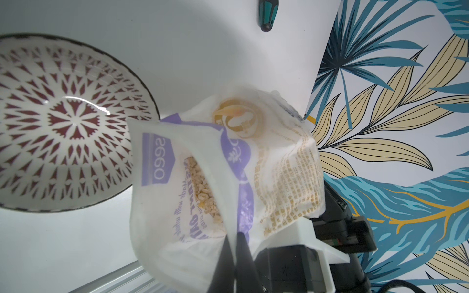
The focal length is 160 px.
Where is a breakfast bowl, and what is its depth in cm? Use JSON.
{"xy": [63, 122], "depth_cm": 14.1}
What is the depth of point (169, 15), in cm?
18.5
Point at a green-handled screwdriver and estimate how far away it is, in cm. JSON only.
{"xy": [265, 15], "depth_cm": 26.6}
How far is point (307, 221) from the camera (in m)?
0.14
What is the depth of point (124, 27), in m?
0.16
